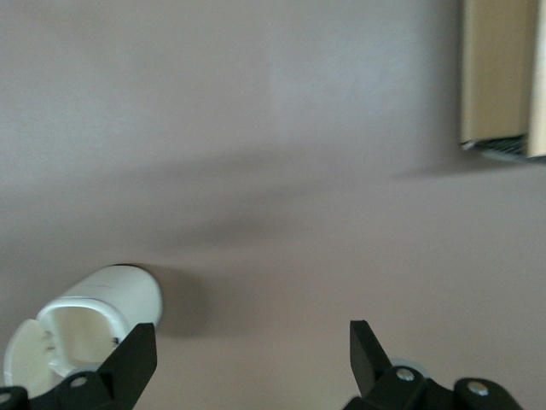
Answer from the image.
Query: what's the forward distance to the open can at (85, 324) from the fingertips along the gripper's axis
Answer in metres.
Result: Around 0.289 metres
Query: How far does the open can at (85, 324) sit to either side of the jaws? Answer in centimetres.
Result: Left 26.3 centimetres
